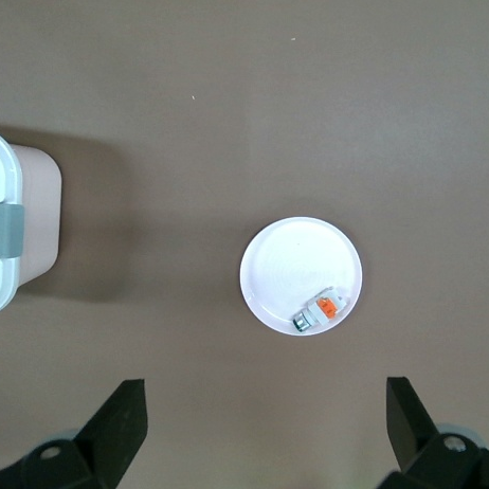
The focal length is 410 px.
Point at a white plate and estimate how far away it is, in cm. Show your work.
Pixel: (299, 256)
Edge pixels: (240, 276), (361, 276)
Span in pixels = 361 - 240 = 121 px
Physical span ≈ 18.3 cm
Depth = focal length × physical span / span in pixels = 410 × 18.3 / 121 = 62.0 cm
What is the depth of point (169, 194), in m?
0.625
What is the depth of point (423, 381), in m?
0.658
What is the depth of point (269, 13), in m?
0.582
